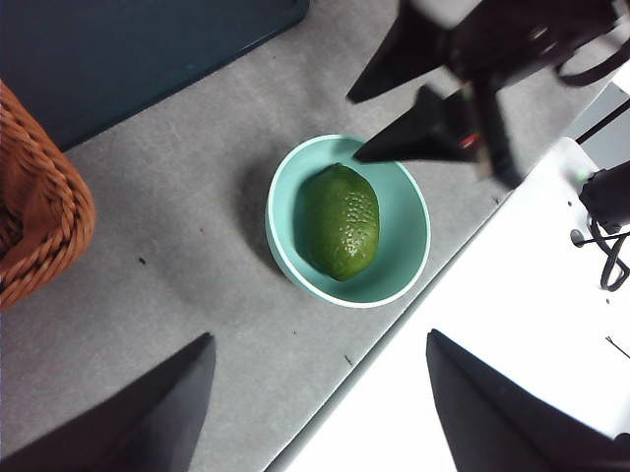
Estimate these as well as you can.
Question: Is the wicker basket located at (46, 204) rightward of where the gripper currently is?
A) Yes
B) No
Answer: B) No

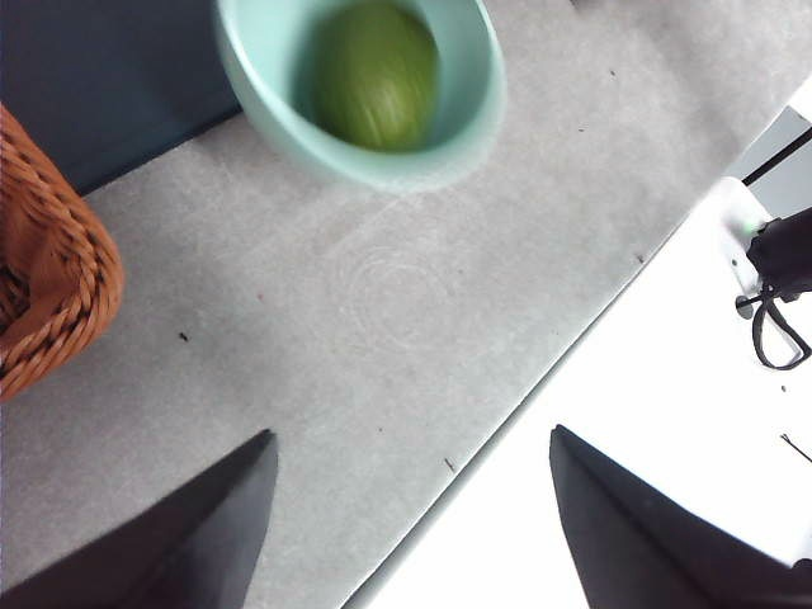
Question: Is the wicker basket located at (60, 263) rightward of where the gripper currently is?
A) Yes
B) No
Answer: B) No

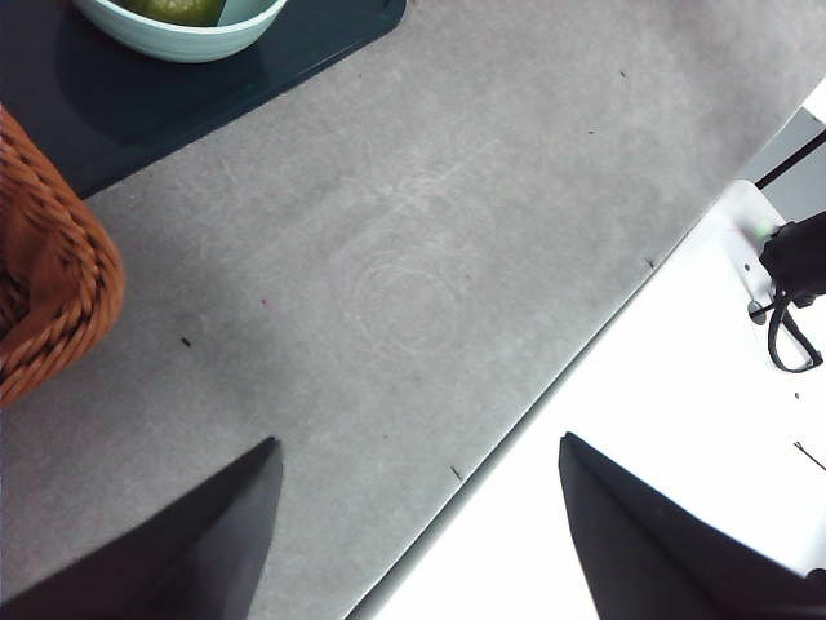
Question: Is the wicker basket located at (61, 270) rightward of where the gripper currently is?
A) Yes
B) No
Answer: B) No

